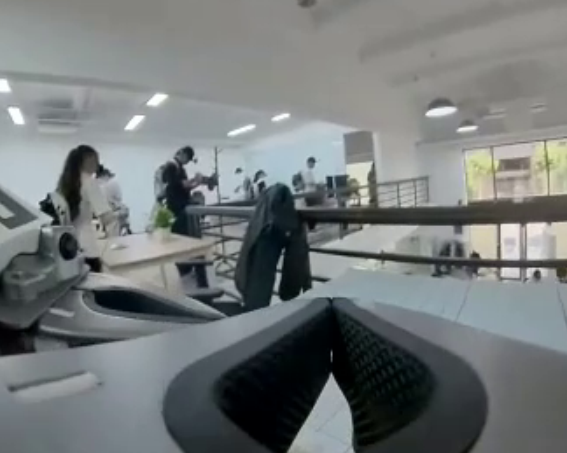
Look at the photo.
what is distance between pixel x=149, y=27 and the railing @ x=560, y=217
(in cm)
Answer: 329.7cm
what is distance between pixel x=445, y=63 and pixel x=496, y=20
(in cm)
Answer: 127.6cm
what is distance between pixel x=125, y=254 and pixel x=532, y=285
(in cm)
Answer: 233.9cm
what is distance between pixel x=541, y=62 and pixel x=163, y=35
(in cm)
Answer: 579.6cm
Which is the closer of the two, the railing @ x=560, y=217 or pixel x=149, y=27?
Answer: the railing @ x=560, y=217
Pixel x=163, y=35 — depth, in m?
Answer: 2.121m
